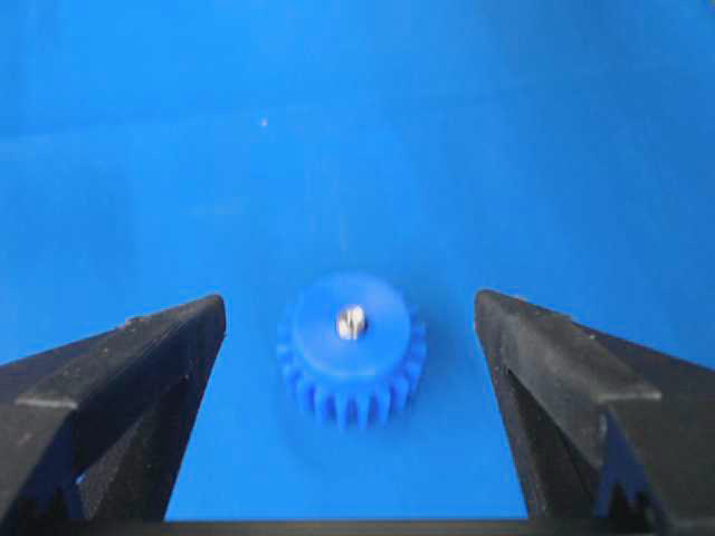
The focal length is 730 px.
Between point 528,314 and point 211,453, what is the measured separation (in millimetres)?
215

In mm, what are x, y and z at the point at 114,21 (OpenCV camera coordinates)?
(-143, -154, 435)

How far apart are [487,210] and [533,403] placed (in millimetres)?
254

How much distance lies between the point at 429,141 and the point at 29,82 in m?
0.228

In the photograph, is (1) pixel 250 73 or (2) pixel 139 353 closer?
(2) pixel 139 353

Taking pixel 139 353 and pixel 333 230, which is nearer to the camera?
pixel 139 353

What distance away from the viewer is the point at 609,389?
93 mm

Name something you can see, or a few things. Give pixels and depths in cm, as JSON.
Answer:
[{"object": "shaft", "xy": [351, 321], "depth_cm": 29.3}, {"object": "gear", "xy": [353, 356], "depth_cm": 28.8}]

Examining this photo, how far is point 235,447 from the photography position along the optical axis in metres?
0.313

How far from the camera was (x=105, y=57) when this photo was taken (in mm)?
421

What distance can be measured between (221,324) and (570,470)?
0.075 metres

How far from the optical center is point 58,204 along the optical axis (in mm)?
371

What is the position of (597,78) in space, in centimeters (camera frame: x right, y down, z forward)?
(14.1, -11.5, 41.8)

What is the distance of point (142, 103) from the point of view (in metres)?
0.405

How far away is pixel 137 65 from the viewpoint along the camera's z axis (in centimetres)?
41.8

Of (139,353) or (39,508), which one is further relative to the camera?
(139,353)

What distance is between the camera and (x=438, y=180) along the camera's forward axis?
15.08 inches

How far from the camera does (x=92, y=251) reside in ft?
1.176
